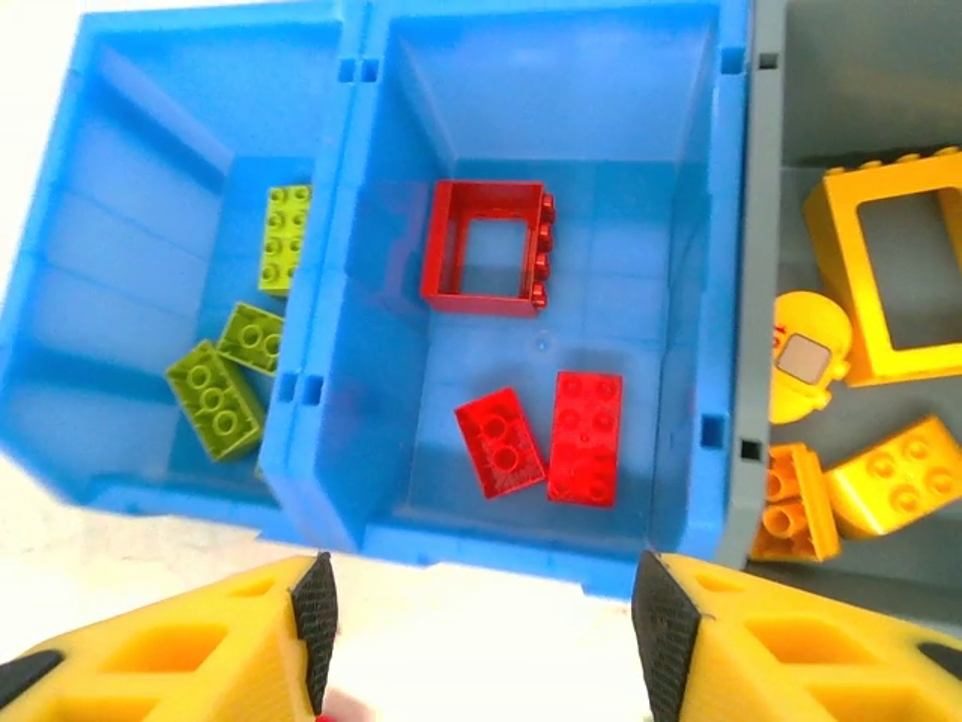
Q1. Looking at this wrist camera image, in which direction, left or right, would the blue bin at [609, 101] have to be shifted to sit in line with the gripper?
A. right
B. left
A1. B

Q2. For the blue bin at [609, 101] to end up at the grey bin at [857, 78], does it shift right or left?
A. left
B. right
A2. B

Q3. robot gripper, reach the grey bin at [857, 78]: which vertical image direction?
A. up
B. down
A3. A

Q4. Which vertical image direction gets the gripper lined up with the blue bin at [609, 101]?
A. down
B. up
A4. B

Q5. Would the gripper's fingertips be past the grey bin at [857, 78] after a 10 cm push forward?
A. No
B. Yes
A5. A

